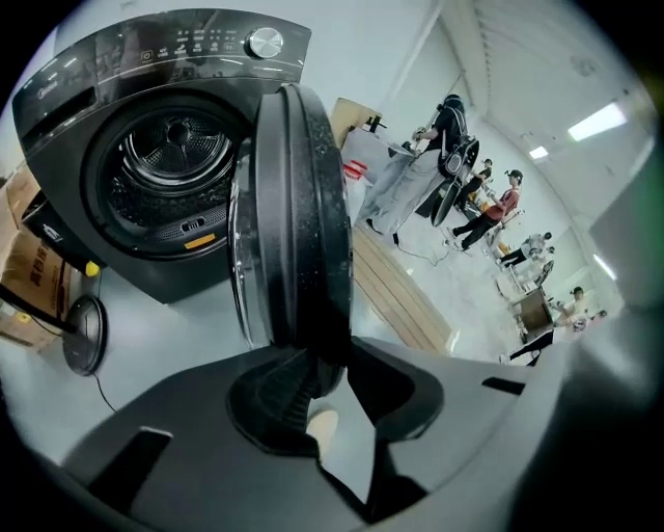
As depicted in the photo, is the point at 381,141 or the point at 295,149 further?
the point at 381,141

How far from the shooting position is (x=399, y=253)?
1.554 metres

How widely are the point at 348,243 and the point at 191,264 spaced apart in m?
0.618

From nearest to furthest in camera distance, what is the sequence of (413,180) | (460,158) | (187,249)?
1. (187,249)
2. (460,158)
3. (413,180)

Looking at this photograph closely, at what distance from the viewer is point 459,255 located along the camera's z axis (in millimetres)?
2100

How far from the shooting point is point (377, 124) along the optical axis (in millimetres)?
1146

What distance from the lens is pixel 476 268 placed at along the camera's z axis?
7.068 feet

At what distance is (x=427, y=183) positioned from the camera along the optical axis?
113.1 cm

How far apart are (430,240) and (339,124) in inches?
70.52

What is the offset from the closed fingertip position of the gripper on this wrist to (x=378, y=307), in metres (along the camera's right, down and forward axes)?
(0.273, 0.204, 0.818)

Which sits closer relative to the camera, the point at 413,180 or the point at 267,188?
the point at 267,188

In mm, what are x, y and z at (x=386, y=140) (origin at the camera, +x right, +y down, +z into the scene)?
(531, -1230, 1259)

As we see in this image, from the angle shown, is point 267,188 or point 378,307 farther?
point 378,307

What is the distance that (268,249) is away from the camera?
0.259 ft

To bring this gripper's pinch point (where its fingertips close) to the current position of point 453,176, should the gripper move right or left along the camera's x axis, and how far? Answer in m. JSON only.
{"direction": "right", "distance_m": 0.950}

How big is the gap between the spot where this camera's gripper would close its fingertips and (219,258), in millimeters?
606

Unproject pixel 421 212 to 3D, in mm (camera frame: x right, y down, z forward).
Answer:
(1435, -854, 2254)

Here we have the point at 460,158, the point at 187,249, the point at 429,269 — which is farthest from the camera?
the point at 429,269

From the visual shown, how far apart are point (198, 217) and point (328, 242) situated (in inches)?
21.72

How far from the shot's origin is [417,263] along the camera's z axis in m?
1.577

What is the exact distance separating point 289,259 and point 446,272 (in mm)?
2186

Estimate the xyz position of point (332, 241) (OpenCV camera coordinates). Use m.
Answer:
(0.000, -0.012, 0.081)

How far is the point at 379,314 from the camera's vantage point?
0.897 meters

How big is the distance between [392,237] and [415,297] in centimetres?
72.2

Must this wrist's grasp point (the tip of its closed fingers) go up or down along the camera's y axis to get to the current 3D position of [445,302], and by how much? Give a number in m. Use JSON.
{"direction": "down", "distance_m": 0.342}

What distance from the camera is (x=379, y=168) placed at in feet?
3.721

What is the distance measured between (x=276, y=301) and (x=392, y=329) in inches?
37.51
